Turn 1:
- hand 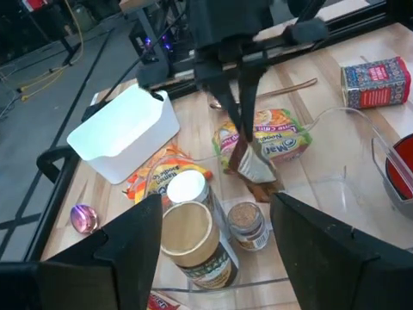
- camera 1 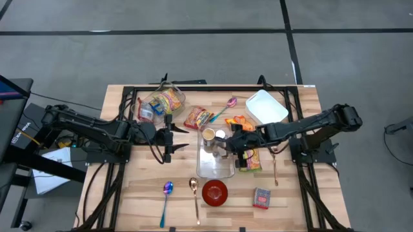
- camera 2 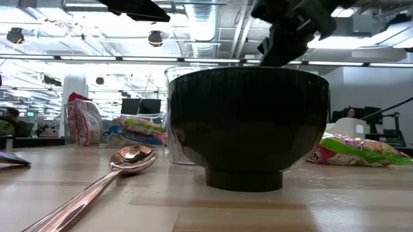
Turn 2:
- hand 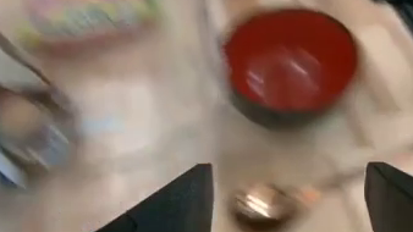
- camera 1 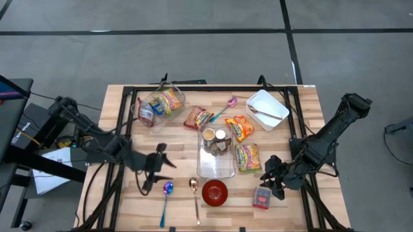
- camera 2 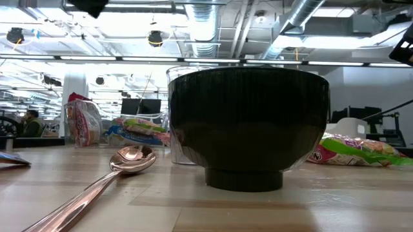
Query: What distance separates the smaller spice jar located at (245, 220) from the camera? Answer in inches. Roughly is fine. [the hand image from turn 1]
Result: 12 in
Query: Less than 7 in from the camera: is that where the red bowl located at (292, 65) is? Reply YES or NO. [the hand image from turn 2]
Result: NO
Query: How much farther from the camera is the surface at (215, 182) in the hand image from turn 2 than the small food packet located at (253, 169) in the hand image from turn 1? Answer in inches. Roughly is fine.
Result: 2 in
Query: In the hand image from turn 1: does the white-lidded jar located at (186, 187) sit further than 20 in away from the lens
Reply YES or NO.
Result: NO
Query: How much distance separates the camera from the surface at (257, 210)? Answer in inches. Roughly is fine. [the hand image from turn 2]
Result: 11 in
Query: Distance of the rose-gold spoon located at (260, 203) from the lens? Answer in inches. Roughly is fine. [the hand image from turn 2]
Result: 12 in
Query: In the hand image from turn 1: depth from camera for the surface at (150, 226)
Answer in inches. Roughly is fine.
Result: 3 in
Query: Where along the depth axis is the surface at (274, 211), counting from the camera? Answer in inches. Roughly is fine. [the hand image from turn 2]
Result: 12 in
